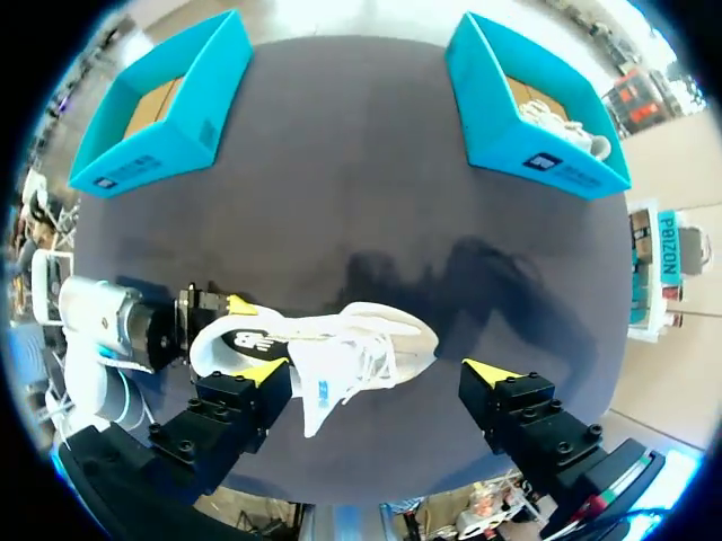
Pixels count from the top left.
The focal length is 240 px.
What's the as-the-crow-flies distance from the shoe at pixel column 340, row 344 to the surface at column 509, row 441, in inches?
7.2 inches
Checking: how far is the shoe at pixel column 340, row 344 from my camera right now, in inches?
8.7 inches
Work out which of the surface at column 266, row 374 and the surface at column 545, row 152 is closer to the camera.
the surface at column 266, row 374
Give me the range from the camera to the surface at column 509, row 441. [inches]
2.3 inches
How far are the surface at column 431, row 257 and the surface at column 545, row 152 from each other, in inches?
9.4 inches
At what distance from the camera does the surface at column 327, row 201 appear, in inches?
12.0 inches
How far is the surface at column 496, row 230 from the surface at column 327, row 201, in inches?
10.2 inches
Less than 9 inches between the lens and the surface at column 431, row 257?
no
